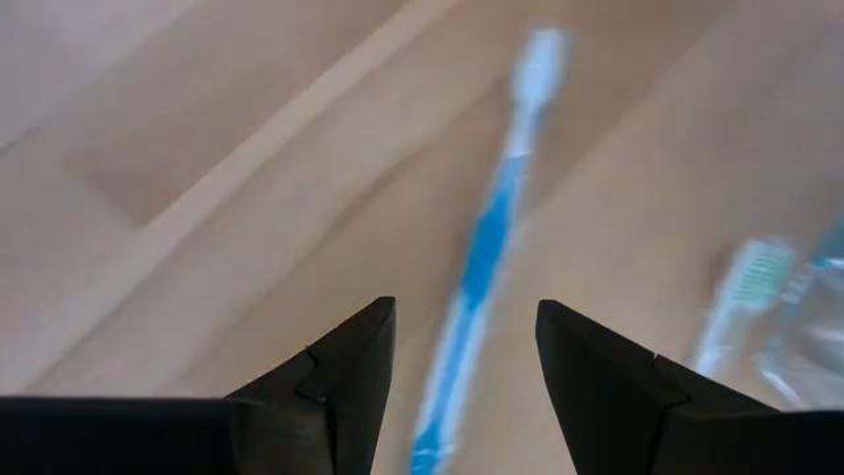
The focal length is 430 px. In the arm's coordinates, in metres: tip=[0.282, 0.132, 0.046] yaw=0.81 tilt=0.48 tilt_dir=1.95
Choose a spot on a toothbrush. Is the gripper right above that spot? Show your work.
Toothbrush: pixel (541, 67)
Spot straight below the gripper: (421, 302)
Error right in the picture: about 0.050 m
Error up in the picture: about 0.097 m
Picture right, in the arm's axes = (cos(yaw), sin(yaw)) = (cos(0.81), sin(0.81)) = (0.689, 0.724)
Picture up, in the arm's axes = (-sin(yaw), cos(yaw)) = (-0.724, 0.689)
Move = error right * picture right + error up * picture up = 0.050 * (0.689, 0.724) + 0.097 * (-0.724, 0.689) = (-0.036, 0.103) m
Goal = tip + move = (0.282, 0.132) + (-0.036, 0.103) = (0.246, 0.235) m
Distance to move = sqrt((-0.036)^2 + 0.103^2) = 0.109 m
Lined up (within 0.02 m)? 0.109 >= 0.02, so no
